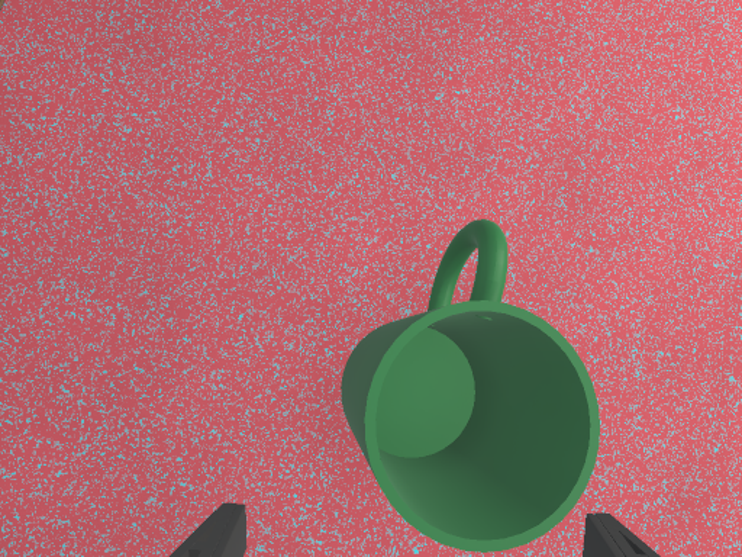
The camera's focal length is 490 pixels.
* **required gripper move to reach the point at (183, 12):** 110 mm left, 178 mm up and 152 mm forward
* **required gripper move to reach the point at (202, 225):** 95 mm left, 71 mm up and 123 mm forward
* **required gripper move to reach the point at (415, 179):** 9 mm right, 94 mm up and 145 mm forward
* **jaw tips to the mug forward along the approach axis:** 110 mm
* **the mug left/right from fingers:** 36 mm right
